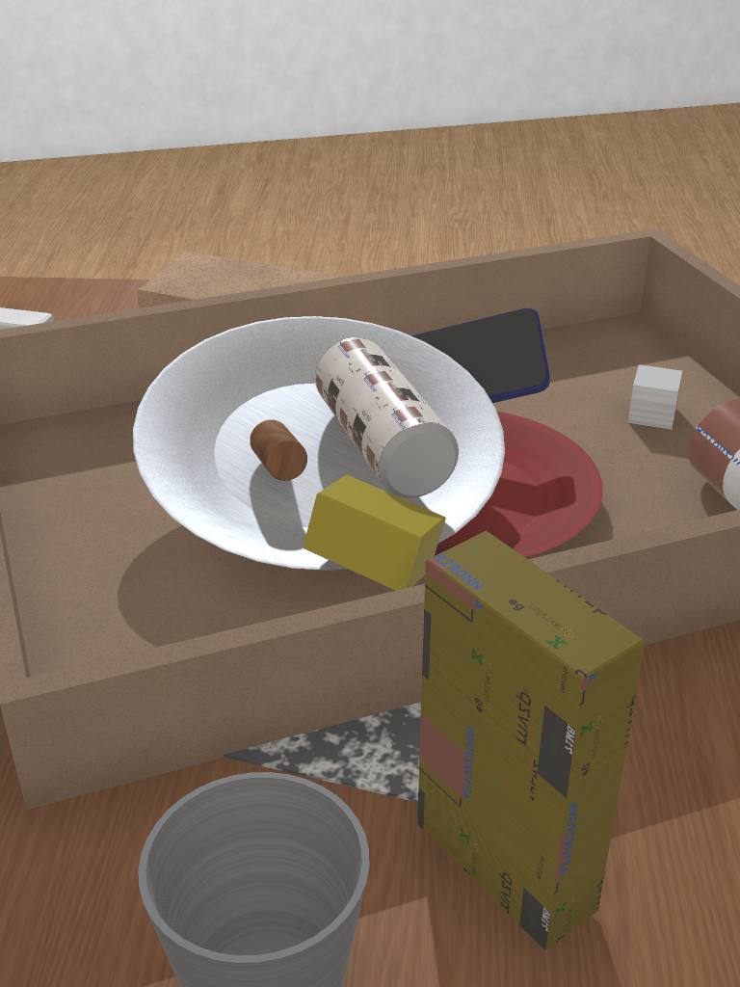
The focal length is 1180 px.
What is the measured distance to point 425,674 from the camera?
0.53 meters

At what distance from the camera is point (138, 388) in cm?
92.9

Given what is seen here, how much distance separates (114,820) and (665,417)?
1.681 ft

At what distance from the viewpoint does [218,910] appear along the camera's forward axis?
52.0cm

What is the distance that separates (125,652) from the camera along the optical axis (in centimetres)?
69.4

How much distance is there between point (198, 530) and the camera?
719 mm

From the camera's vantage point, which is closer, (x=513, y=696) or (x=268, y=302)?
(x=513, y=696)

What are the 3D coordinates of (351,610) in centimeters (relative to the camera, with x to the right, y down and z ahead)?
(-1.0, 6.1, 61.4)

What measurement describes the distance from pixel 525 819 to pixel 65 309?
73.4 cm

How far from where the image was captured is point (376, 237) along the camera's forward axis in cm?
332.5

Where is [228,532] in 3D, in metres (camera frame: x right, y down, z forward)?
(-0.087, 0.024, 0.729)

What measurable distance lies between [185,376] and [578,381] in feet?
1.07

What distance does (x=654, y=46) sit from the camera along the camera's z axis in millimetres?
4164

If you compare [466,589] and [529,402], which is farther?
[529,402]

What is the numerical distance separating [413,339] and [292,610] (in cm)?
24.5

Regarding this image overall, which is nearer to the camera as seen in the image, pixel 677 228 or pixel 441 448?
pixel 441 448

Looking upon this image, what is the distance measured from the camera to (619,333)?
1029 mm
